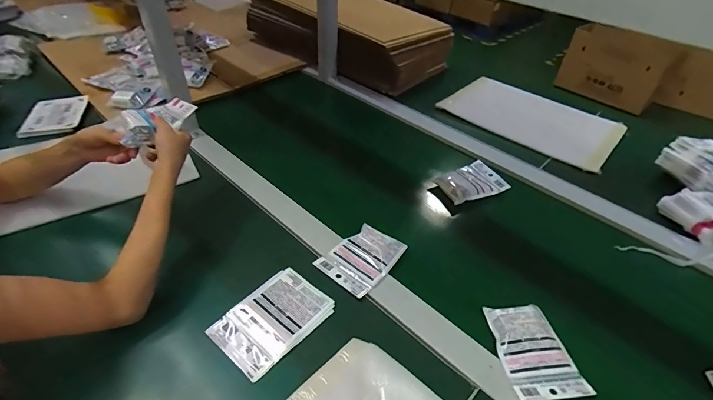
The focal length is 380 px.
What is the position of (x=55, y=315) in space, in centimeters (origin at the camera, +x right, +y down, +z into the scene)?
(-35.3, 13.5, 44.4)

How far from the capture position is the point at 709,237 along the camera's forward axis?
652mm

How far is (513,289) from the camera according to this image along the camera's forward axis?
743 mm

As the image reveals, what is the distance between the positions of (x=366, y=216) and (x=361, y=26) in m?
0.612

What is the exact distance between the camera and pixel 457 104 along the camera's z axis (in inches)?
39.75

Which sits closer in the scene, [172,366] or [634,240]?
[172,366]

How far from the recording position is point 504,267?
0.750 meters

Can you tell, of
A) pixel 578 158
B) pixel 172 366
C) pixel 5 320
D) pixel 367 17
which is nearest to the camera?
pixel 5 320

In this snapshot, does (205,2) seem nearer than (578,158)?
No

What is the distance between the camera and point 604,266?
0.707m

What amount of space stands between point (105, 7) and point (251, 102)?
60.6 cm

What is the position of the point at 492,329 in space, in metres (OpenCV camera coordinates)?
(0.191, 0.182, 0.534)

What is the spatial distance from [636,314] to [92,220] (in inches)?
38.61

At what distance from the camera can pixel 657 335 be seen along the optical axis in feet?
2.176

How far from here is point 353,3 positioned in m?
1.099

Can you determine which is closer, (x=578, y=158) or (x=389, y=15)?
(x=578, y=158)

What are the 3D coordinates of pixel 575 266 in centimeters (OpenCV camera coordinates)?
(41.8, 12.6, 72.3)

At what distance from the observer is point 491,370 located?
485mm

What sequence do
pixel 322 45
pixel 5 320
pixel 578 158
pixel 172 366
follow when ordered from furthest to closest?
pixel 322 45
pixel 578 158
pixel 172 366
pixel 5 320

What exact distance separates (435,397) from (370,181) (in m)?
0.619

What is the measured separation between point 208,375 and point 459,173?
589 mm

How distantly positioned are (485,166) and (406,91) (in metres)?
0.383

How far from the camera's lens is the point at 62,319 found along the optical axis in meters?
0.448
